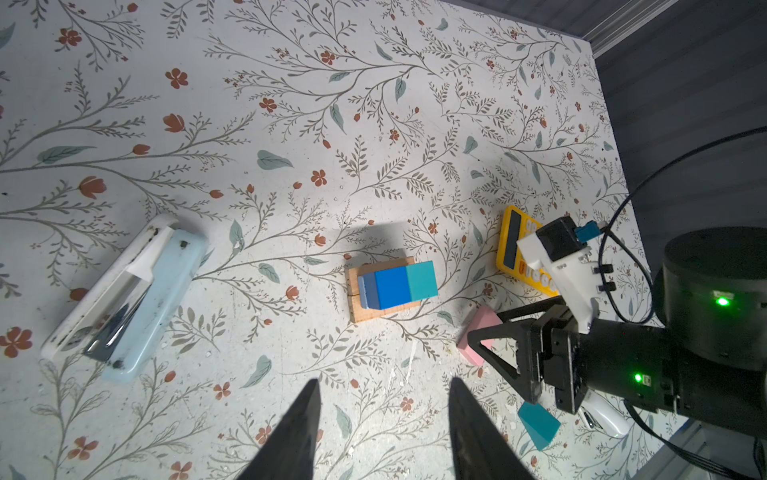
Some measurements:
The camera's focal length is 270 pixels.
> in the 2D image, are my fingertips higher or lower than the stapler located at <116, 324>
Lower.
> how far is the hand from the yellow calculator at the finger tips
33.7cm.
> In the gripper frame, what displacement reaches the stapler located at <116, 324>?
17.6cm left, 3.9cm down and 7.7cm forward.
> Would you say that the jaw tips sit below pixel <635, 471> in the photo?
No.
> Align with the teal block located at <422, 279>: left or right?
Right.
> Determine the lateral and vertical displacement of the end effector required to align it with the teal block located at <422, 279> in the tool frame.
3.7cm right and 4.9cm down.
